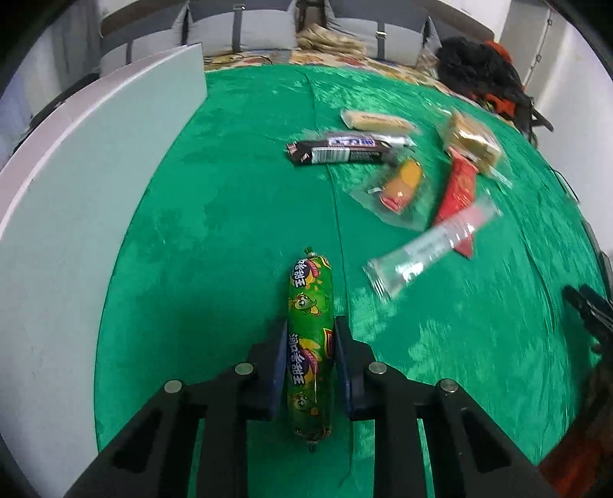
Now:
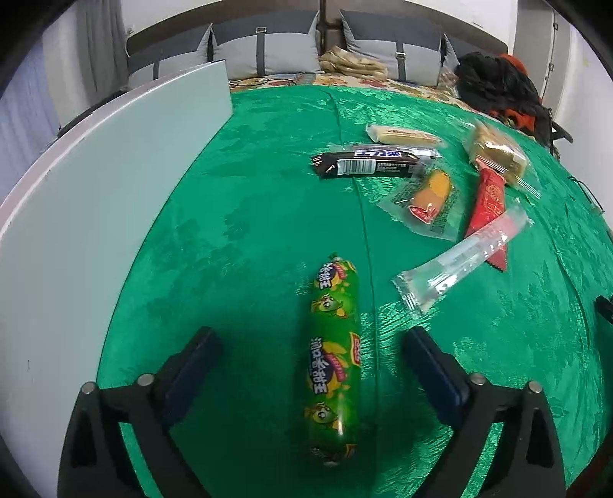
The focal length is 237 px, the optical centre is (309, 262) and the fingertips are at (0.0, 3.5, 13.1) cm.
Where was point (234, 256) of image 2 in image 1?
[215, 246]
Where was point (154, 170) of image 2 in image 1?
[134, 160]
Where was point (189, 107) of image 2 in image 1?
[167, 94]
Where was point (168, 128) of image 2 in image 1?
[147, 117]
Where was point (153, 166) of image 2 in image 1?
[132, 156]
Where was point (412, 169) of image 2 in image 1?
[385, 157]
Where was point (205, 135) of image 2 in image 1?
[181, 119]
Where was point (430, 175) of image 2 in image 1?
[402, 164]
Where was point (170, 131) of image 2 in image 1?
[148, 119]
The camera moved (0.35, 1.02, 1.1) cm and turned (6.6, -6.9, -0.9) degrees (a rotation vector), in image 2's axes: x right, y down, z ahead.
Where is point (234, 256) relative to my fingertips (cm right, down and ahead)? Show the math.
In image 1: (215, 246)
Lens distortion: small
Corrected for the turn = (215, 246) rotated by (-6.6, 6.9, 0.9) degrees = (247, 272)
Parallax in y = 272 − 256 = 16 px
Pixels from centre = 272 − 262 = 10 px
Depth = (focal length × move down − pixels from centre × move ahead) / parallax = (237 × 1.02 − 10 × 1.1) / 16 = (241.74 − 11) / 16 = 230.74 / 16 = 14.4 cm
Right of the camera = (x − centre x) × depth / focal length = (234 − 309) × 14.4 / 237 = -4.6 cm
Down from the camera = (y − centre y) × depth / focal length = (256 − 262) × 14.4 / 237 = -0.4 cm
From the fingertips = (right, down, depth) − fingertips = (-4.6, -0.4, 14.4) − (0.0, 3.5, 13.1) = (-4.6, -3.9, 1.3) cm
Between the fingers? no
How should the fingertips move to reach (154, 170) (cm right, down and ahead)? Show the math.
In image 1: (134, 160)
Lens distortion: too large to triangulate
Estimated depth ≈ 15.8 cm
Right of the camera ≈ -13.1 cm
Down from the camera ≈ -7.8 cm
From the fingertips = (right, down, depth) − fingertips = (-13.1, -7.8, 15.8) − (0.0, 3.5, 13.1) = (-13.1, -11.3, 2.7) cm
Between the fingers? no
